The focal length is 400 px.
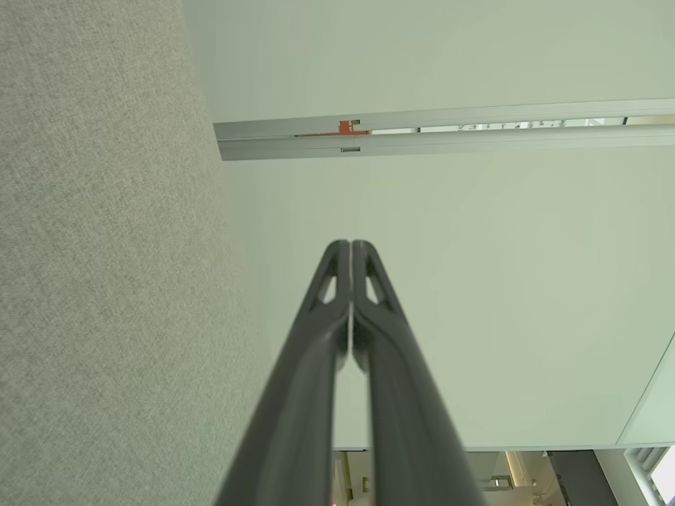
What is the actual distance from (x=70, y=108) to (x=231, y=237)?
0.798 ft

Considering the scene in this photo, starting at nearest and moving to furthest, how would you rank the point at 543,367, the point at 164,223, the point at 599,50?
the point at 164,223 → the point at 599,50 → the point at 543,367

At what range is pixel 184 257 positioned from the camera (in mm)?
298

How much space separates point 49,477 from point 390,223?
26.19 inches

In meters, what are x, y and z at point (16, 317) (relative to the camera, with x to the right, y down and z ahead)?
(-0.132, 0.027, 0.160)

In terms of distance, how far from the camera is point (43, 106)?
0.171 m

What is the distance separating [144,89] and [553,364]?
40.83 inches

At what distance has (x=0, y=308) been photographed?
15.4 cm

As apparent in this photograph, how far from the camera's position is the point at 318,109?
669 millimetres

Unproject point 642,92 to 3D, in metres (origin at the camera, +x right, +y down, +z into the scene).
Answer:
(0.490, -0.257, 0.607)

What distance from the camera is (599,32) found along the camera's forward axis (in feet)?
1.867

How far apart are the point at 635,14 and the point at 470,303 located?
0.584 metres

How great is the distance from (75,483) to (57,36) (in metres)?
0.216

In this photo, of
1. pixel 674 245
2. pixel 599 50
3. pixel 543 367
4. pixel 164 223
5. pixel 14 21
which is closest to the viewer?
pixel 14 21

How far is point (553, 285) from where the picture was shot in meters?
0.834

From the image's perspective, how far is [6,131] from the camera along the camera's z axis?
15.3 cm

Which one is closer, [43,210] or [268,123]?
[43,210]

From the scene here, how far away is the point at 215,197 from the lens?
0.371 metres

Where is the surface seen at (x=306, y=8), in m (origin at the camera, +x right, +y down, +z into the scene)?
(-0.047, -0.376, 0.584)

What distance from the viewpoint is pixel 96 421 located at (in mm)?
206

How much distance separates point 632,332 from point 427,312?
0.470 m

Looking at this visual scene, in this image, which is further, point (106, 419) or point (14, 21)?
point (106, 419)
